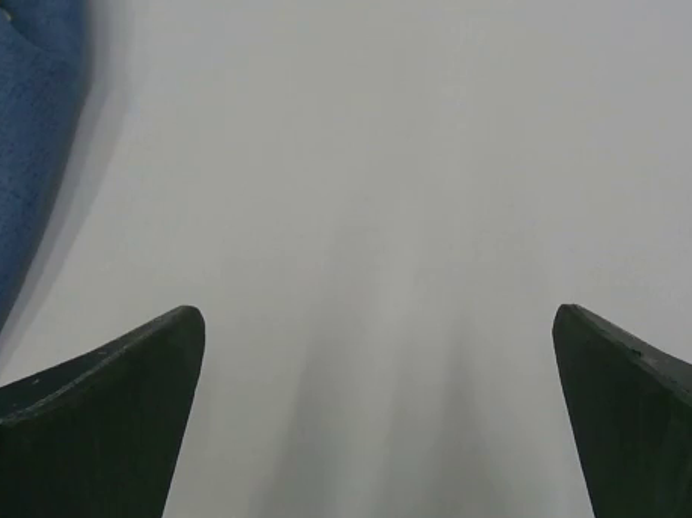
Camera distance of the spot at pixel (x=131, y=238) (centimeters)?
approx. 26.1 cm
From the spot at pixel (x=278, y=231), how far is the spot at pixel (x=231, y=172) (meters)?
approx. 0.041 m
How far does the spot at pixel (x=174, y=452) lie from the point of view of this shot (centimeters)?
approx. 13.4 cm
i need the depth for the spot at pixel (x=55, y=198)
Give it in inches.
approx. 10.7 in
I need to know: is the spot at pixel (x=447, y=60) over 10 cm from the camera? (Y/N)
Y
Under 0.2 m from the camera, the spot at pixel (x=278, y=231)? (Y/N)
N
